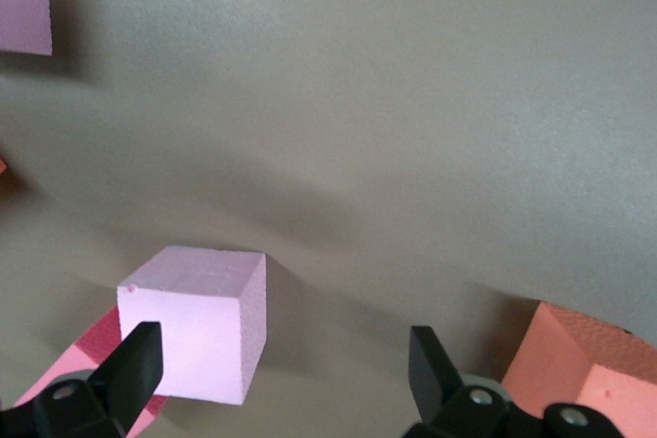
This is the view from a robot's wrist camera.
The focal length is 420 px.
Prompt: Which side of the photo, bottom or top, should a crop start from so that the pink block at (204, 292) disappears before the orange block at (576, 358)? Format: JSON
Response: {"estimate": "top"}

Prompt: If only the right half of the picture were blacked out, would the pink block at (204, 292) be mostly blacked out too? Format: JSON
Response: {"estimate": "no"}

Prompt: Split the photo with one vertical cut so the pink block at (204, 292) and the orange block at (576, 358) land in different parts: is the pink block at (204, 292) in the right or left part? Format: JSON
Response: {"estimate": "left"}

